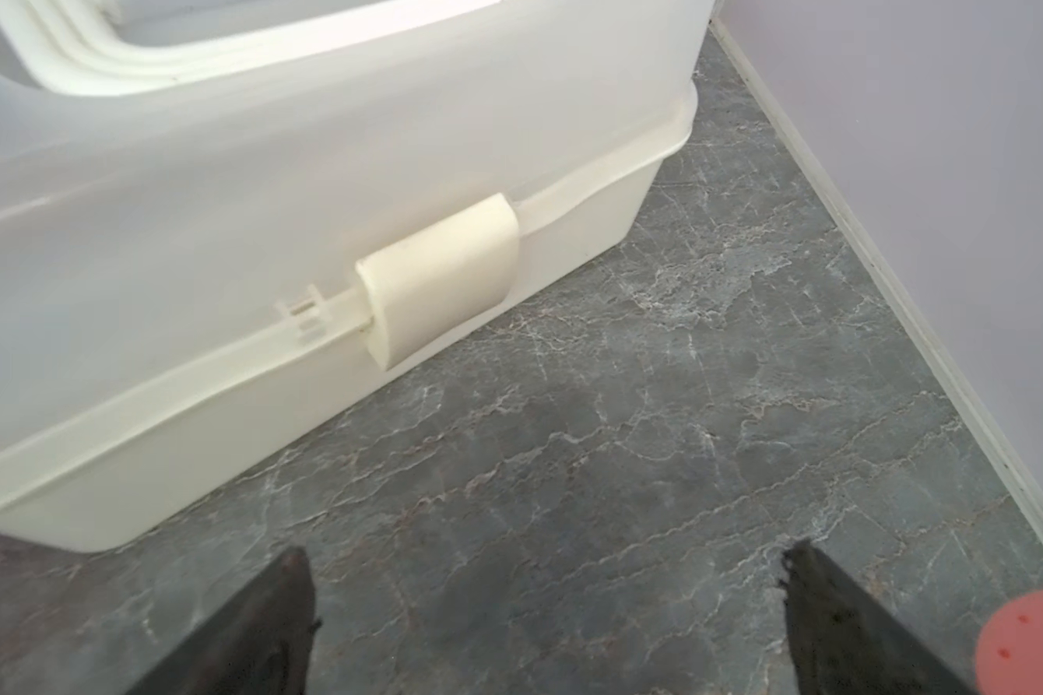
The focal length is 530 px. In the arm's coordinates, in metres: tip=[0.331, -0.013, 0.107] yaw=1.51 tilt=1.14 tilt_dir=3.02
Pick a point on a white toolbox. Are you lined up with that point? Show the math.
White toolbox: at (200, 194)
Where the gripper would land if lowered straight down: (504, 655)
Offset right in the picture ≈ -0.074 m
Offset up in the picture ≈ 0.059 m
Picture right, in the arm's axes = (cos(yaw), sin(yaw)) = (cos(1.51), sin(1.51)) = (0.061, 0.998)
Picture up, in the arm's axes = (-sin(yaw), cos(yaw)) = (-0.998, 0.061)
Move = offset right × picture right + offset up × picture up = -0.074 × (0.061, 0.998) + 0.059 × (-0.998, 0.061) = (-0.063, -0.070) m
Goal = tip + move = (0.331, -0.013) + (-0.063, -0.070) = (0.268, -0.083) m
Distance to move = √((-0.063)² + (-0.070)²) = 0.094 m
Lined up (within 0.02 m)? 0.094 ≥ 0.02, so no
